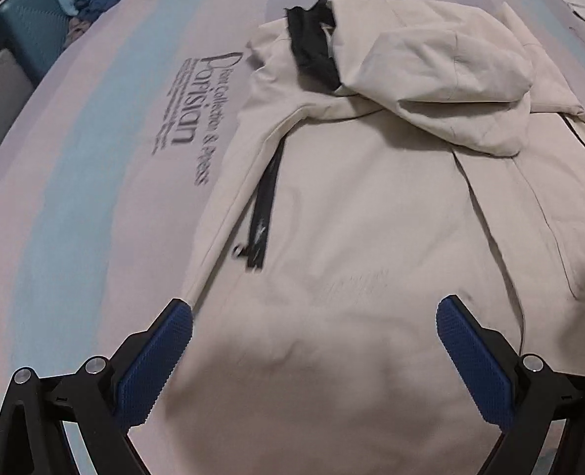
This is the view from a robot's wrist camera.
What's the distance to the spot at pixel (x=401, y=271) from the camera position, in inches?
about 8.2 inches
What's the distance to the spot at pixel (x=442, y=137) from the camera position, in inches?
about 9.7 inches
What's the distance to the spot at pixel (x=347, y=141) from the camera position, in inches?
about 10.3 inches
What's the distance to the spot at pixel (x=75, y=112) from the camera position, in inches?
about 14.7 inches
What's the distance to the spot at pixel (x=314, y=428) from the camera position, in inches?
about 6.6 inches
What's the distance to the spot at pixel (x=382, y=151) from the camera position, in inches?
about 10.1 inches
